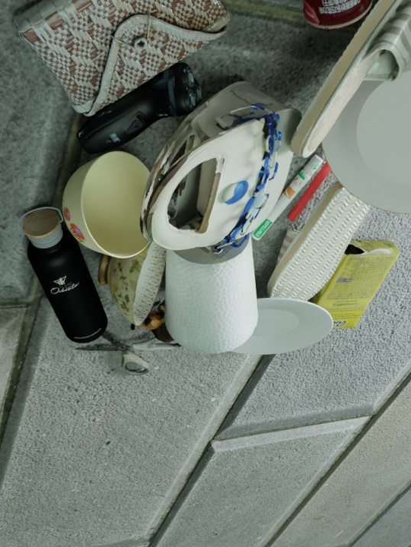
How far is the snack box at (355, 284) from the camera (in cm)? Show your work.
Opposite edges: (391, 241), (333, 327)
Actual size across the line of sight: about 17.0 cm
Size in the image = sqrt((391 - 333)^2 + (327 - 241)^2) = 104 px
Focal length: about 700 px
Depth = focal length * actual size / size in the image = 700 * 17.0 / 104 = 114.4 cm
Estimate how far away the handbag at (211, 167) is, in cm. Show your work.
Opposite edges: (259, 90), (169, 250)
Actual size across the line of sight: about 20.5 cm
Size in the image = sqrt((259 - 169)^2 + (250 - 90)^2) = 184 px
Depth = focal length * actual size / size in the image = 700 * 20.5 / 184 = 78.0 cm
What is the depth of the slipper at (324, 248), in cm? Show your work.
Opposite edges: (350, 192), (276, 298)
Actual size across the line of sight: about 18.9 cm
Size in the image = sqrt((350 - 276)^2 + (298 - 192)^2) = 129 px
Depth = focal length * actual size / size in the image = 700 * 18.9 / 129 = 102.6 cm
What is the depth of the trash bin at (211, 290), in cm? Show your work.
Opposite edges: (227, 251), (226, 352)
Actual size across the line of sight: about 13.4 cm
Size in the image = sqrt((227 - 226)^2 + (352 - 251)^2) = 101 px
Depth = focal length * actual size / size in the image = 700 * 13.4 / 101 = 92.9 cm
